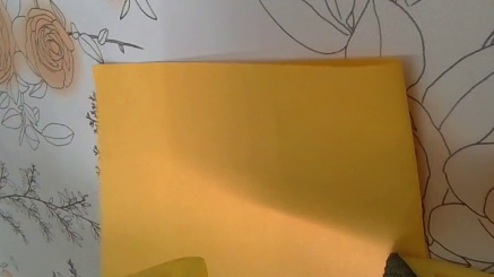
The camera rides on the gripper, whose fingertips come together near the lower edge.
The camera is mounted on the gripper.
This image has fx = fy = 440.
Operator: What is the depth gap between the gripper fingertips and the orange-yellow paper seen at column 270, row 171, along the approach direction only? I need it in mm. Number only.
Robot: 16
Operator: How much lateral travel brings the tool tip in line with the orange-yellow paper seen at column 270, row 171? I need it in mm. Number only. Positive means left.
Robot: 7
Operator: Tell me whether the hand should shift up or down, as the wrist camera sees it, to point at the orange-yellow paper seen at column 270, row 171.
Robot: up
